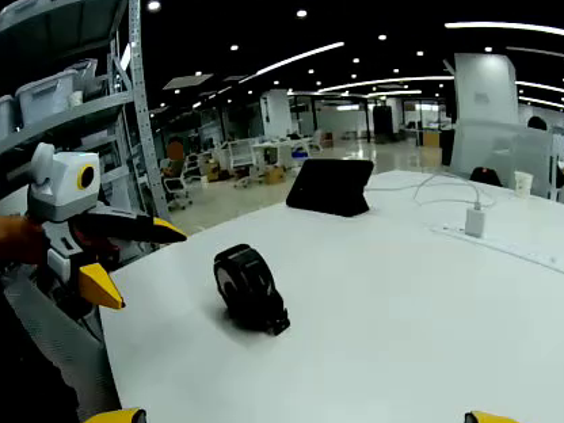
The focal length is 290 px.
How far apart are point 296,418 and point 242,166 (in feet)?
16.409

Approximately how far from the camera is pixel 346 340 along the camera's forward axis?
0.875 ft

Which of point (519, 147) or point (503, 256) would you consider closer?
point (503, 256)

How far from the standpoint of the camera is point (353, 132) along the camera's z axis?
5279 mm

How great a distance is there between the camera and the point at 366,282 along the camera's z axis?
0.367 m

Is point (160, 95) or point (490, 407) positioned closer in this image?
point (490, 407)

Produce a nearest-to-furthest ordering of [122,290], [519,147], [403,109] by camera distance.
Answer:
1. [122,290]
2. [519,147]
3. [403,109]

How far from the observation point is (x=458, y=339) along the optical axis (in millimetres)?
232

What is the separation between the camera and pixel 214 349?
286mm

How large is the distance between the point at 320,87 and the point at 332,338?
5.967 metres

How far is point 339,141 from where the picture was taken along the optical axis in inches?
205.49

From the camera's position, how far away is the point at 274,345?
27.8cm

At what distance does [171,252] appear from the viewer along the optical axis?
602 millimetres

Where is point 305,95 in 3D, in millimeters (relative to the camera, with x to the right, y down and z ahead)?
(430, -2383, 5510)

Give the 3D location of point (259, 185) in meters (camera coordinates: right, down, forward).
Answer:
(-0.355, -0.425, 4.554)

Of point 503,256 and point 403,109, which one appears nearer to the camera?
point 503,256

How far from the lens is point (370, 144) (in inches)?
198.45

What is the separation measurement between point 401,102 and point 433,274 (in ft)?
18.798

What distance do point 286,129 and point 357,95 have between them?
157.0cm

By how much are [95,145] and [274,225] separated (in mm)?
1942

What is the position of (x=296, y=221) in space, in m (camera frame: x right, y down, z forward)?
(0.032, 0.023, 0.649)

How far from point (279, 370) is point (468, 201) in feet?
2.275

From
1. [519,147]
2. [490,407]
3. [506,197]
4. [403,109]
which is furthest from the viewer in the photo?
[403,109]
